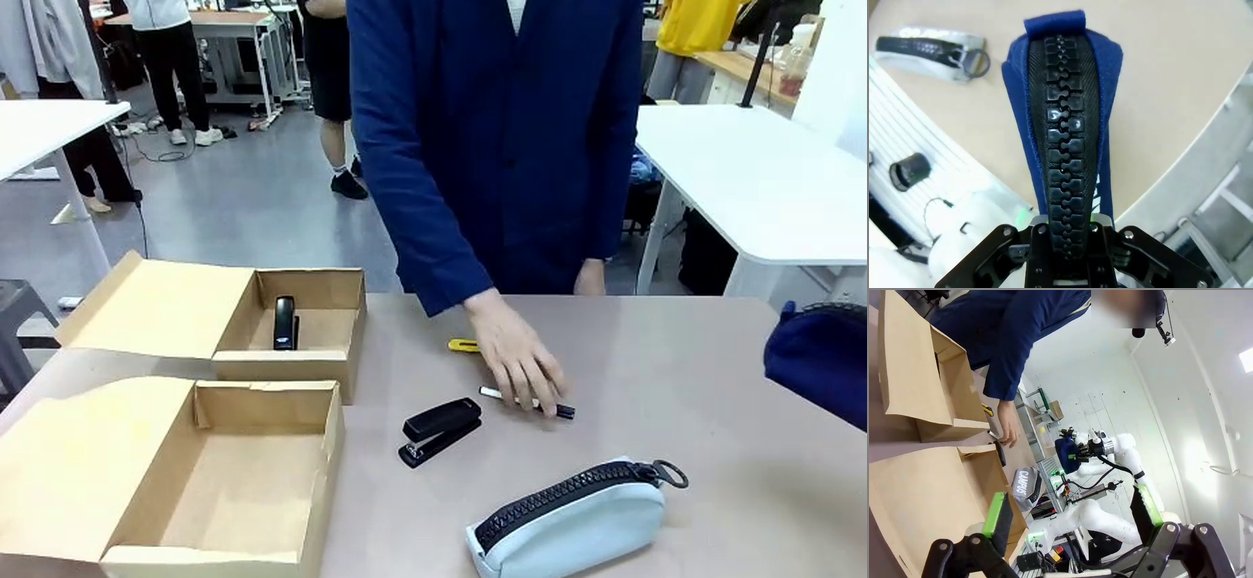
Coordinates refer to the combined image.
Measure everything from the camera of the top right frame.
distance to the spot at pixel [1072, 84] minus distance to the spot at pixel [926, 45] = -16.4 cm
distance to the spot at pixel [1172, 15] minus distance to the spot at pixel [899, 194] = -27.3 cm
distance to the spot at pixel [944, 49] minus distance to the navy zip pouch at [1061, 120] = 17.0 cm
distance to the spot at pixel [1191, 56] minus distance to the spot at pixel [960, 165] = -21.8 cm
